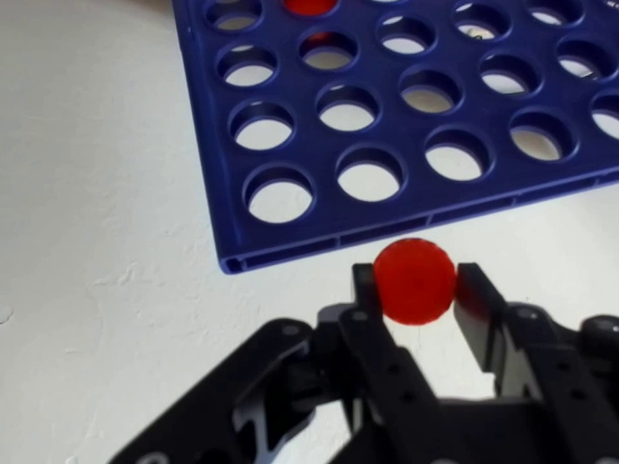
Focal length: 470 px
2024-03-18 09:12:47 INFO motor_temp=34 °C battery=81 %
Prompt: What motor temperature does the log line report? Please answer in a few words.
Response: 34 °C

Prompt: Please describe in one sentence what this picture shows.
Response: A black gripper holds a red disc near a blue grid board with rows of holes, which is on a white surface.

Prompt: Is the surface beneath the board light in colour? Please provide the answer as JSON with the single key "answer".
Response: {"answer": "yes"}

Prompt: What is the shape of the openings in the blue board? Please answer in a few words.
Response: Round

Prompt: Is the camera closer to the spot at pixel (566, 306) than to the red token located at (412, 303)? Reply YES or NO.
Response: NO

